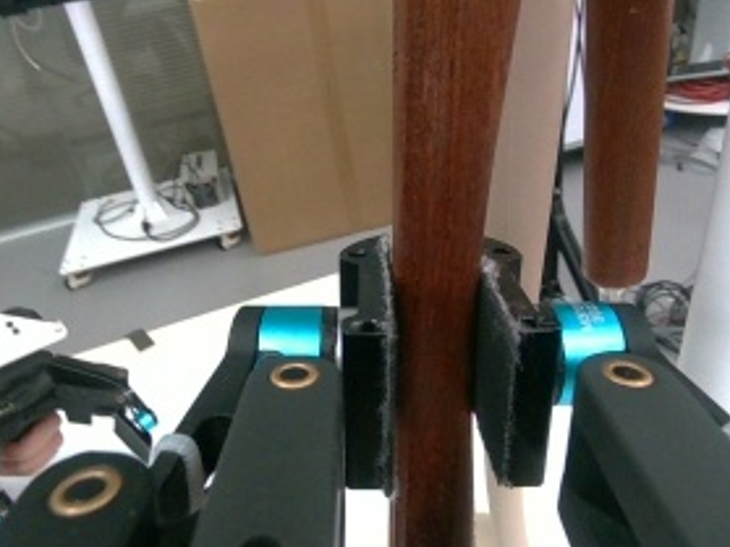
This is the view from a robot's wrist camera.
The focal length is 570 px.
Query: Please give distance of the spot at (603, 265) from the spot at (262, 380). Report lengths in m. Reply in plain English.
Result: The straight-line distance between the spot at (603, 265) and the spot at (262, 380) is 0.12 m.
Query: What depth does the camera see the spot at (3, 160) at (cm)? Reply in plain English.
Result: The distance between the lens and the spot at (3, 160) is 237 cm.
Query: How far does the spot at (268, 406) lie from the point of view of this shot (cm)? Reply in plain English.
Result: The spot at (268, 406) has a depth from the camera of 6 cm.
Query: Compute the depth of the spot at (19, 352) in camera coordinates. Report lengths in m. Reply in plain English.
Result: From where the picture was taken, the spot at (19, 352) is about 0.37 m away.
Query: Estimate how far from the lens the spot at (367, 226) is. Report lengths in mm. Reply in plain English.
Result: The distance between the lens and the spot at (367, 226) is 2144 mm.
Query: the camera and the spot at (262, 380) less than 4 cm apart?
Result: no
